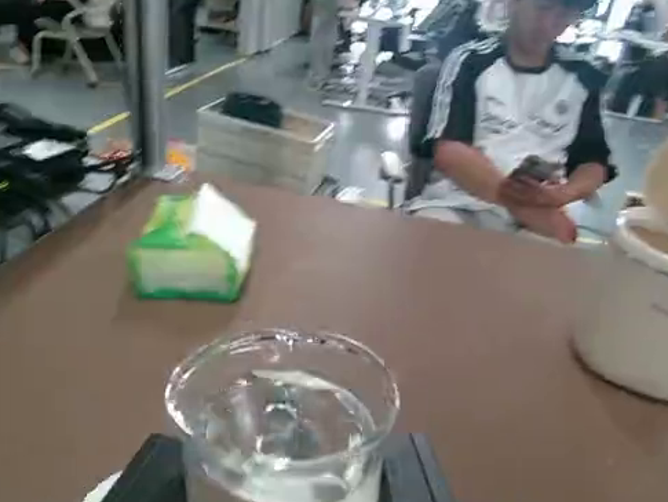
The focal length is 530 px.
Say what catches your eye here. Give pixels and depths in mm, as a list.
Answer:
- measuring cup (284,479): 109 mm

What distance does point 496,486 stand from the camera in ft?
1.213

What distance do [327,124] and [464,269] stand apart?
138.7cm

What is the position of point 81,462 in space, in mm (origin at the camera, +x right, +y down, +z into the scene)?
(-166, 139, 337)

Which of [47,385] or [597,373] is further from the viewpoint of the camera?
[597,373]

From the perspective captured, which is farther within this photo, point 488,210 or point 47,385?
point 488,210

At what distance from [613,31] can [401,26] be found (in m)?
1.960

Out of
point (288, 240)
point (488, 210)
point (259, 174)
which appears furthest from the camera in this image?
point (259, 174)

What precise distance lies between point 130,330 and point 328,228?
0.315 m

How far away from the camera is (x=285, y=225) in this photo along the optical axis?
2.293 feet

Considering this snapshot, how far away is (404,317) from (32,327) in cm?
34.7

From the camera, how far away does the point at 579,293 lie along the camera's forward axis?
649 mm

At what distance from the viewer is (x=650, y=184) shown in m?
0.503

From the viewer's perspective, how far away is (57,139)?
71.7 centimetres

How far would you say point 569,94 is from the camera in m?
1.404

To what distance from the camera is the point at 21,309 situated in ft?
1.541

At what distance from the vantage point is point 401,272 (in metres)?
0.632

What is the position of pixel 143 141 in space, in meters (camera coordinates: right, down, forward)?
(-0.277, -0.159, 0.780)
